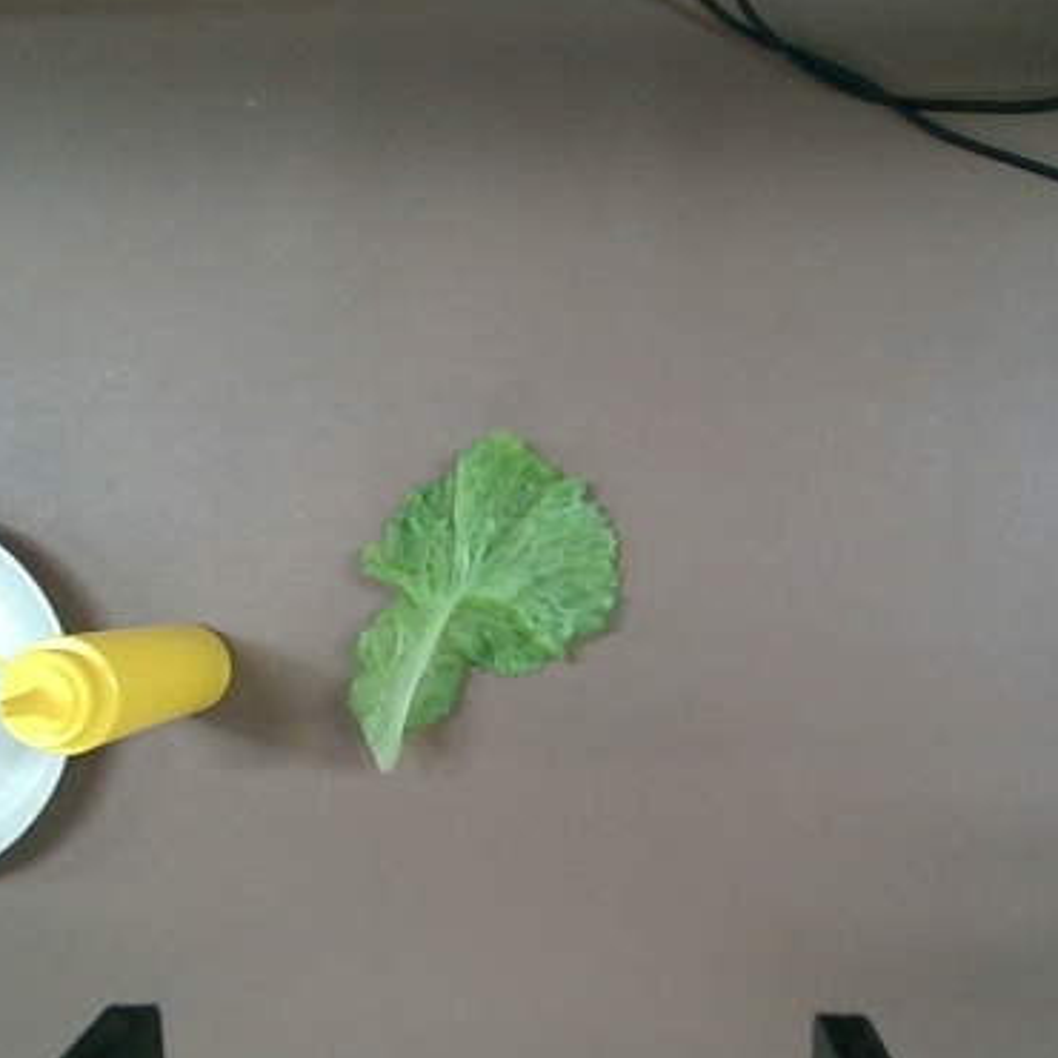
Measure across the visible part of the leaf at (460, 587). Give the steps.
Real size ≈ 14.2 cm
Opposite edges: (358, 654), (593, 501)
Apparent size = √((593 - 358)² + (654 - 501)²) = 280 px
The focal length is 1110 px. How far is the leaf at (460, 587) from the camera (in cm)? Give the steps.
Distance from the camera = focal length × real size / apparent size = 1110 × 14.2 / 280 = 56.3 cm
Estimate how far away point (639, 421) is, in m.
0.564
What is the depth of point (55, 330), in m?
0.574
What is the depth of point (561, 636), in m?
0.558
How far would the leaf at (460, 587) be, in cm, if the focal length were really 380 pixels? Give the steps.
Distance from the camera = focal length × real size / apparent size = 380 × 14.2 / 280 = 19.3 cm
